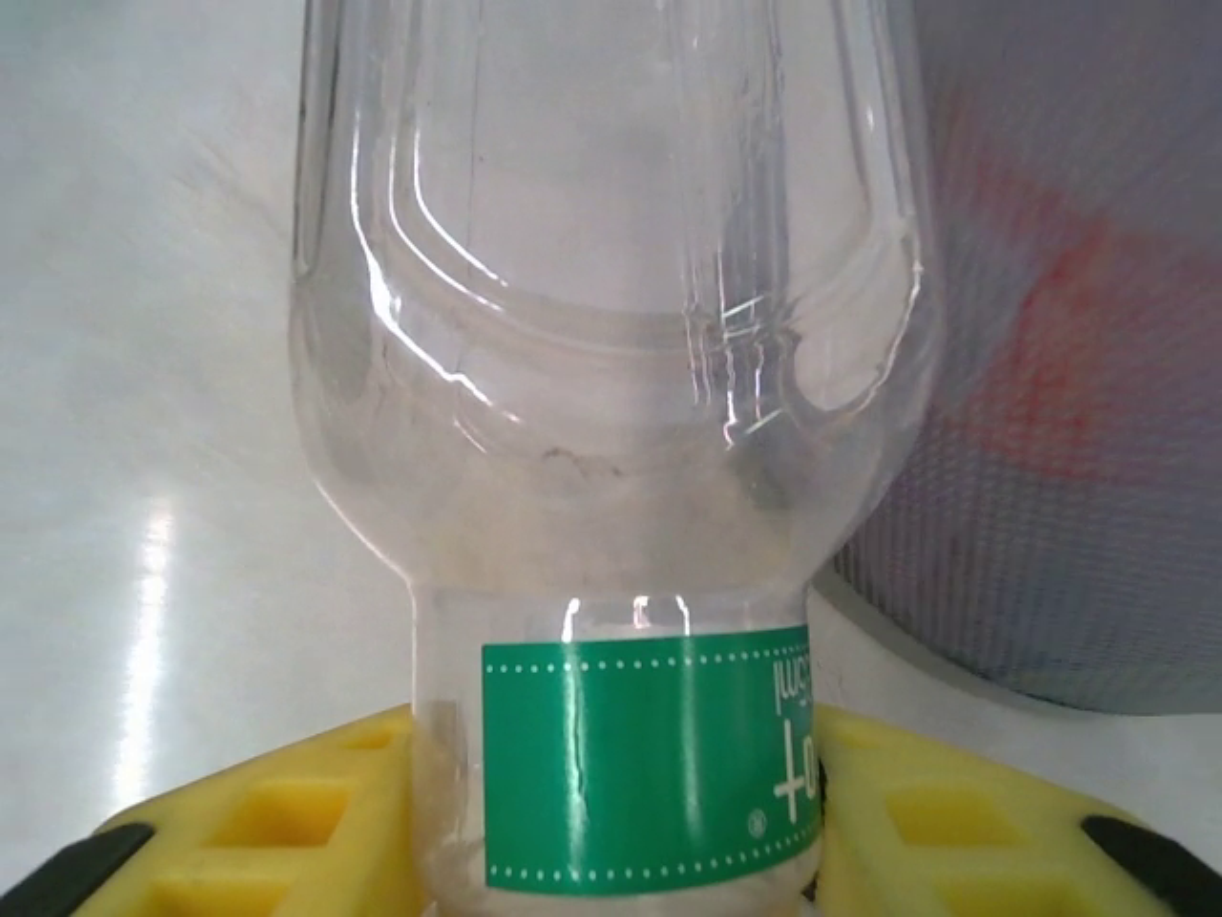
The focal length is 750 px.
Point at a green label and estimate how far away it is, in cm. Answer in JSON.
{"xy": [652, 765], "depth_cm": 5.8}
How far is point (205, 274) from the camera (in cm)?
21.7
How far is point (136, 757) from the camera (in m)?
0.17
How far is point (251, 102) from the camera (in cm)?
24.1
